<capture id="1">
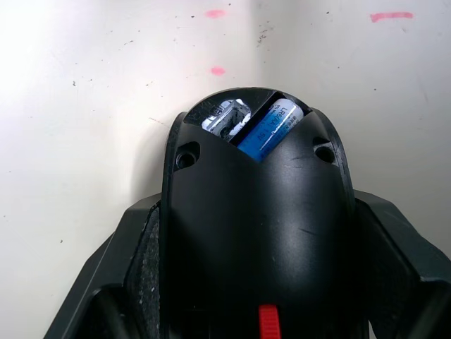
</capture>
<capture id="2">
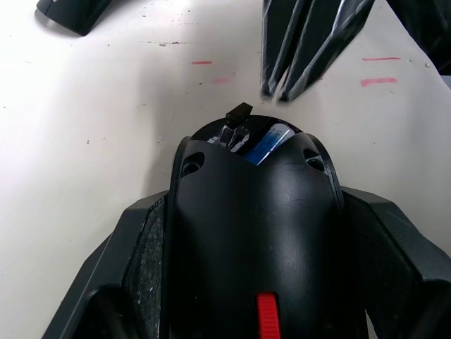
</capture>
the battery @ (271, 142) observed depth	9.8 centimeters
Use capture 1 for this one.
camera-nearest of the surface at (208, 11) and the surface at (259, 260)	The surface at (259, 260)
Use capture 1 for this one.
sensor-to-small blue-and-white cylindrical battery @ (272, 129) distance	8.9 centimeters
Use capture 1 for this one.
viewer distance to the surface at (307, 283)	7.1 centimeters
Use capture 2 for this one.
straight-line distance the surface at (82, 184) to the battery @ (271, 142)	8.4 centimeters
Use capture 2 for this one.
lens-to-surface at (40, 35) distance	19.0 centimeters
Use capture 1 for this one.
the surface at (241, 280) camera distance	7.1 centimeters
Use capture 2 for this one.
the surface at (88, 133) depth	13.7 centimeters
